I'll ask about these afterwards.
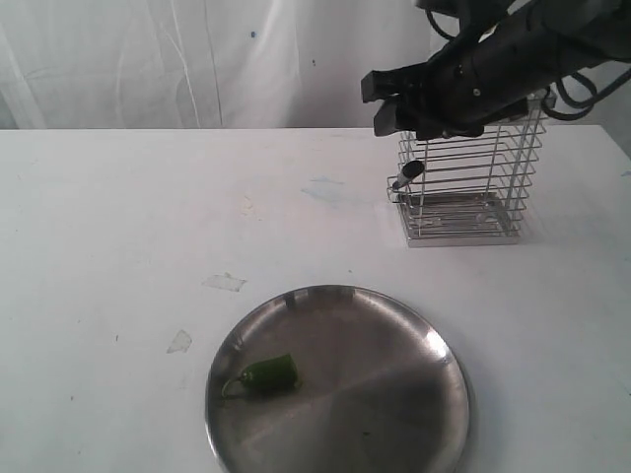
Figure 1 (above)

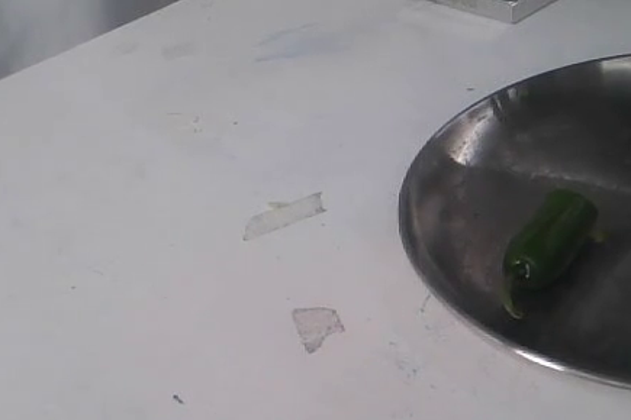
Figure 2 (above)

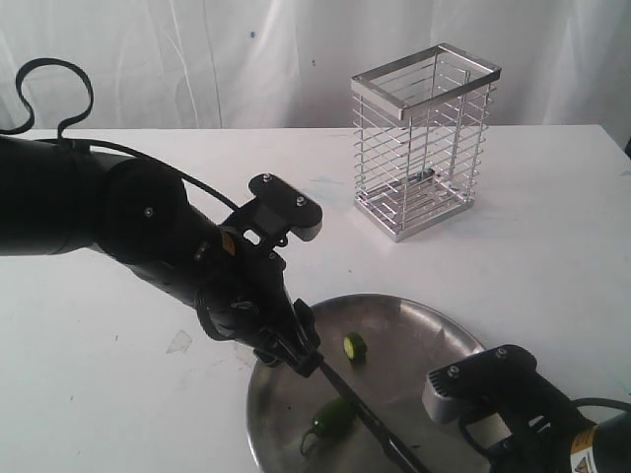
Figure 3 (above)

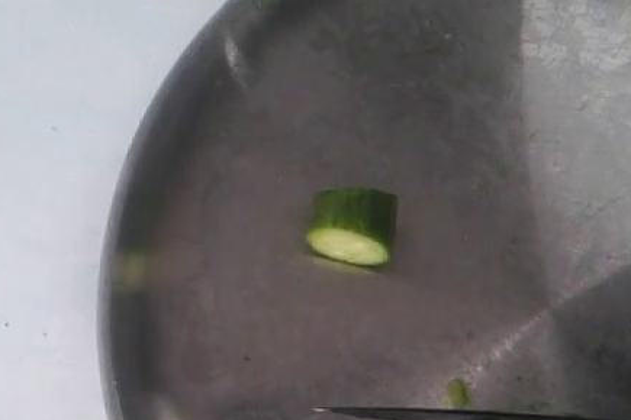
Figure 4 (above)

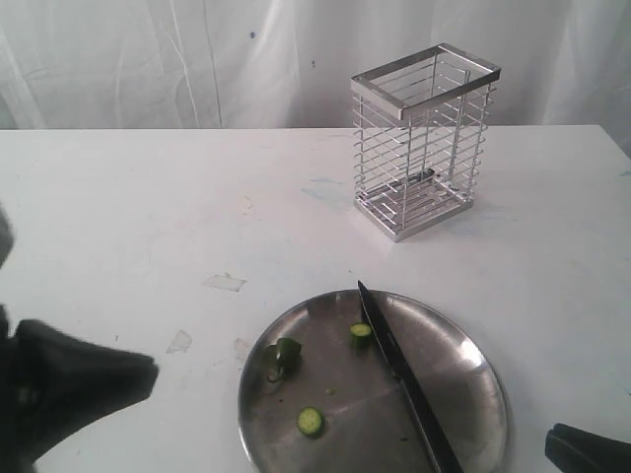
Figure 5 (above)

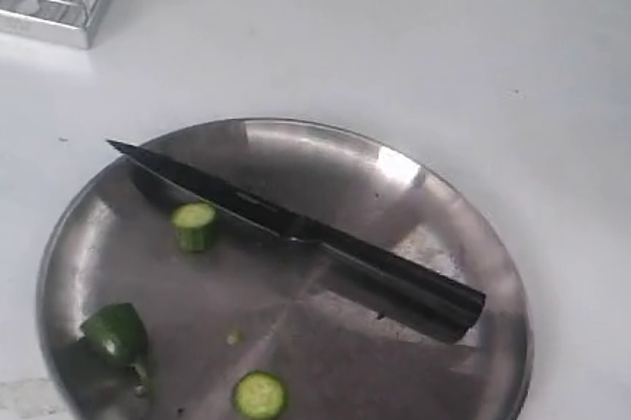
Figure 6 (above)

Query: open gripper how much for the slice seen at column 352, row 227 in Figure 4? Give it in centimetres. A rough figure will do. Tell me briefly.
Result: It's about 2 centimetres across.
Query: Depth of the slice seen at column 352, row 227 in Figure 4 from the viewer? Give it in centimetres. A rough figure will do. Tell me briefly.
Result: Maybe 17 centimetres.
